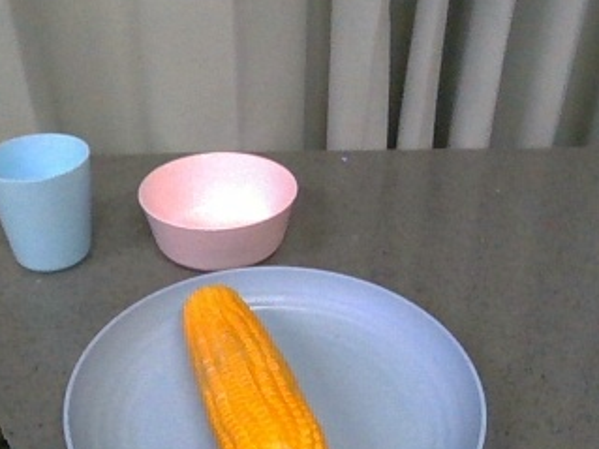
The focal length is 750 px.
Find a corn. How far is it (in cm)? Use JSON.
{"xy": [267, 433], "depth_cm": 35.1}
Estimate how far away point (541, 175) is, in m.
0.682
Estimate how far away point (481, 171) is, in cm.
69.0
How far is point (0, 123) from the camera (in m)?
0.701
